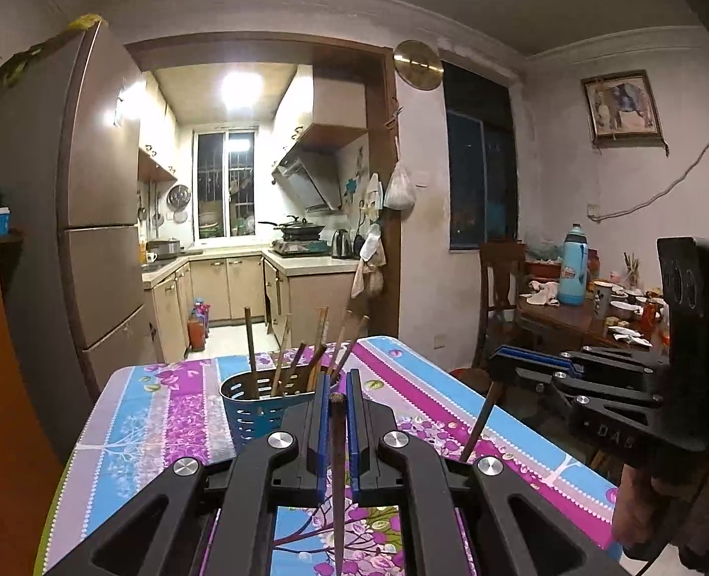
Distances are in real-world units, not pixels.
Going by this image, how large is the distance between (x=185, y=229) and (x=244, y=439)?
3.386m

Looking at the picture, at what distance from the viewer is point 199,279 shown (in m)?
2.853

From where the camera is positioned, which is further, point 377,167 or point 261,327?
point 261,327

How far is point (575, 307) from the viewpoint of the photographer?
1105mm

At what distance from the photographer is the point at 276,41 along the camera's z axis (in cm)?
120.7

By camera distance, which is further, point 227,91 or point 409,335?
point 227,91

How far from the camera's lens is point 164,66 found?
1.175 meters

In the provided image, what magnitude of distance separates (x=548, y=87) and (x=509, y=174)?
884 mm

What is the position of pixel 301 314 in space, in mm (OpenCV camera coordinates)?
(-316, 158, 1837)

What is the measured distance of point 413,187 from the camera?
5.322ft

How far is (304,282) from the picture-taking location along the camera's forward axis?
179.6 centimetres

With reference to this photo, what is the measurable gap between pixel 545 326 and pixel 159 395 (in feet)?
4.070

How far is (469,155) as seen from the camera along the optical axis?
1.868 meters

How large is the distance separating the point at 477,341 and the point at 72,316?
226.9cm

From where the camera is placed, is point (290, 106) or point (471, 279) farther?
point (290, 106)

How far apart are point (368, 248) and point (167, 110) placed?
2310mm

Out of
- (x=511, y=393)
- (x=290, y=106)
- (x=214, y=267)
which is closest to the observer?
(x=511, y=393)

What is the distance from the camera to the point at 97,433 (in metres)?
0.359

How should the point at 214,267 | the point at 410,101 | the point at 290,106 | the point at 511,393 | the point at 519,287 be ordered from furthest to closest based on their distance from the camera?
the point at 214,267, the point at 290,106, the point at 519,287, the point at 511,393, the point at 410,101

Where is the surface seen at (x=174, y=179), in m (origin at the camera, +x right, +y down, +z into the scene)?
(-1.943, -1.208, 2.806)

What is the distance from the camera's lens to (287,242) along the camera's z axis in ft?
7.607

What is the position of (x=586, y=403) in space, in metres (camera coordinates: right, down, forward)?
(0.105, 0.050, 0.102)

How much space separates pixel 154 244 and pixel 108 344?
7.108ft
